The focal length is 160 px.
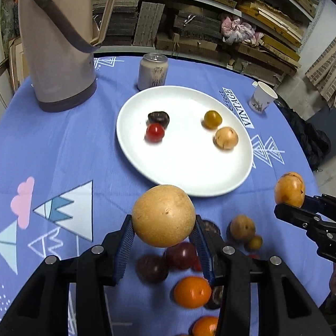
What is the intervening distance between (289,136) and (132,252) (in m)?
0.552

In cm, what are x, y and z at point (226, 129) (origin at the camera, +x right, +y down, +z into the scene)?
(10.9, -7.4, 28.6)

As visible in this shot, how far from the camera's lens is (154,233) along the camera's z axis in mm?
95

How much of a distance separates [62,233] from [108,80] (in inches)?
14.54

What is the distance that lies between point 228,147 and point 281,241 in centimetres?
21.9

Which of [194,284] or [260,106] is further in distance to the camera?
[260,106]

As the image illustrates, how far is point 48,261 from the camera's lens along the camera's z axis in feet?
0.185

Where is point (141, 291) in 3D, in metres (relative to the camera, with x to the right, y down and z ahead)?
(-0.034, 0.162, 0.168)

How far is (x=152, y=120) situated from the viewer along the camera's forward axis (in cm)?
27.6

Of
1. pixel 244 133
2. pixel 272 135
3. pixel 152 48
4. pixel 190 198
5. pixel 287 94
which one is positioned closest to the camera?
pixel 190 198

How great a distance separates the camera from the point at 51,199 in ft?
0.653

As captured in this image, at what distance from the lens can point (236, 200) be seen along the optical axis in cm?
26.5

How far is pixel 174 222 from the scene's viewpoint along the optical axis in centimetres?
9.6

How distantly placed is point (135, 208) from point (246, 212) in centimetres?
22.6

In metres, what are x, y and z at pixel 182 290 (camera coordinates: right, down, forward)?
(0.018, 0.145, 0.153)

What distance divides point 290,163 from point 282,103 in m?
1.343

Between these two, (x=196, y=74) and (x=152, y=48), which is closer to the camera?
(x=196, y=74)

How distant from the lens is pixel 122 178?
0.792ft

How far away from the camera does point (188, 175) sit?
26.2 centimetres

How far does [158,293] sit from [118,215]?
0.402 feet

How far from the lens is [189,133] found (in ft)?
1.011

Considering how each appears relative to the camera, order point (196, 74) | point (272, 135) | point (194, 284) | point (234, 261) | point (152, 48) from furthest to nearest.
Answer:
point (152, 48), point (196, 74), point (272, 135), point (194, 284), point (234, 261)

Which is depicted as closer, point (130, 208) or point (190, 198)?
point (130, 208)
